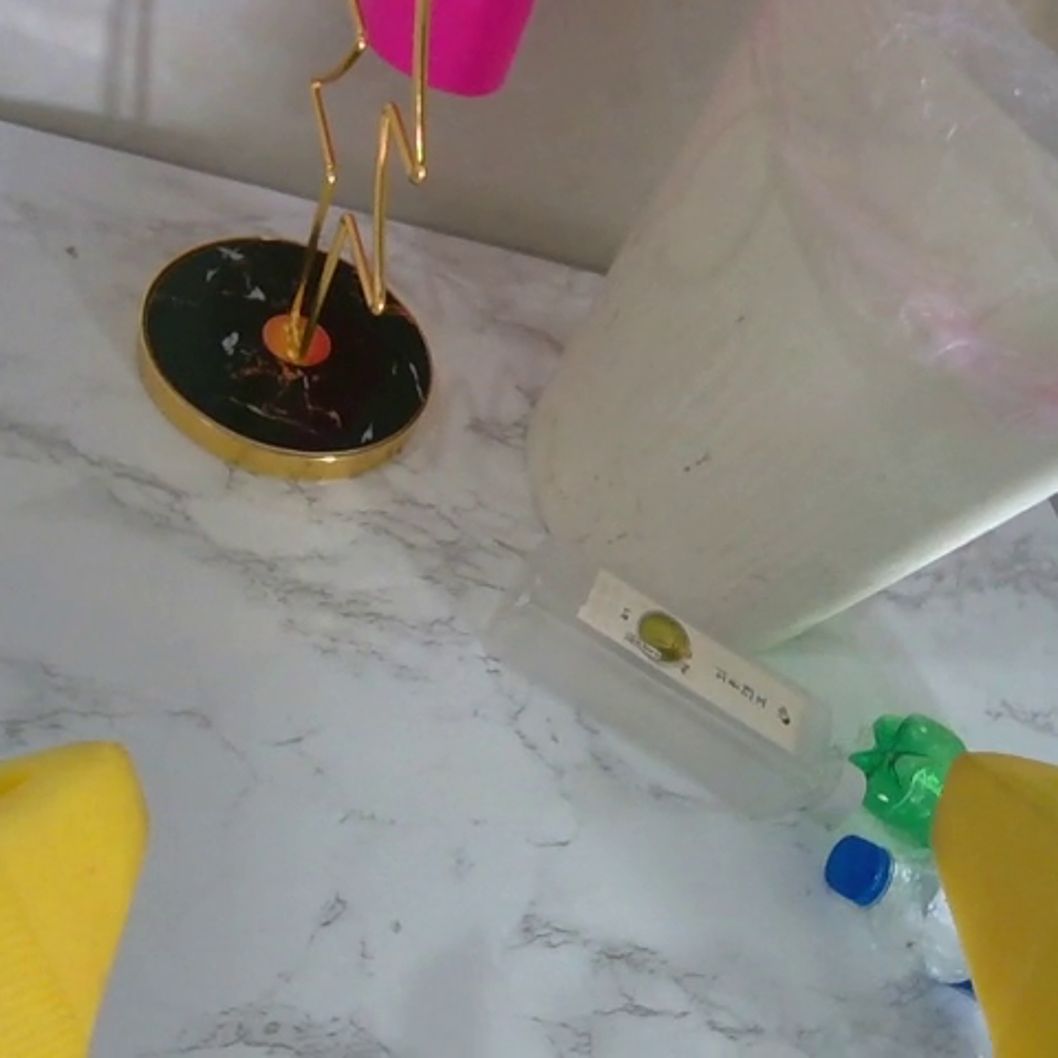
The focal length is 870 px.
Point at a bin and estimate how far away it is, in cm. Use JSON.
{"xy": [865, 375], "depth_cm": 30.9}
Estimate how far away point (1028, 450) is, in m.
0.314
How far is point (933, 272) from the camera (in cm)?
27.3
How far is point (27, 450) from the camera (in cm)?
38.6
